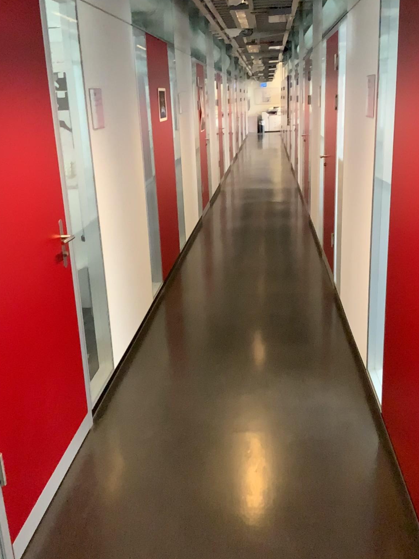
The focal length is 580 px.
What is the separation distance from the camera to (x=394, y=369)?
2.61 meters

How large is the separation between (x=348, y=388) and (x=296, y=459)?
2.51 ft

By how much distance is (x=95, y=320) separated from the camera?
3318 millimetres

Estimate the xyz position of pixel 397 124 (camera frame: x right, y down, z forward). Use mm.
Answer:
(775, -638, 2371)

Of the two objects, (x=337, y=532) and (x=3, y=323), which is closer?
(x=3, y=323)

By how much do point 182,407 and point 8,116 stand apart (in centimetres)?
180

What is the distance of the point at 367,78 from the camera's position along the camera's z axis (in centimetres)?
320

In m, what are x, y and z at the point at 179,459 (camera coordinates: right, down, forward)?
(-0.14, 0.85, 2.76)

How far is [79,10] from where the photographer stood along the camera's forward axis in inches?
119

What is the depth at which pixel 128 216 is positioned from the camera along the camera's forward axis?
3.99m

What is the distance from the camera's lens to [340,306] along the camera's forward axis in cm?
444

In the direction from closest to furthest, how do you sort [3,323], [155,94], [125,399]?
[3,323] < [125,399] < [155,94]

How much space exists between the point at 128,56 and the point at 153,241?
1.49 m

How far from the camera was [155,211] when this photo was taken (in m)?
4.89

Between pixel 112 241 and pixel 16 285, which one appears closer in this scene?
pixel 16 285

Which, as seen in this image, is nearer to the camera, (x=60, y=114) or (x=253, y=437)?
(x=60, y=114)

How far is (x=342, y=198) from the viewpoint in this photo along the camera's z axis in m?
4.16

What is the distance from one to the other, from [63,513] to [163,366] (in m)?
1.38

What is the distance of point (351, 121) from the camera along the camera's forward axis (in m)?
3.77

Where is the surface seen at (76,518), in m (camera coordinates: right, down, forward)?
(-0.54, 0.98, 2.40)

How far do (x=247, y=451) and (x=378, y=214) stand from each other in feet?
4.31

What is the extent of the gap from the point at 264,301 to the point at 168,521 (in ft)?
8.73

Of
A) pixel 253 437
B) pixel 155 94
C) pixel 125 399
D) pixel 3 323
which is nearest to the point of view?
pixel 3 323
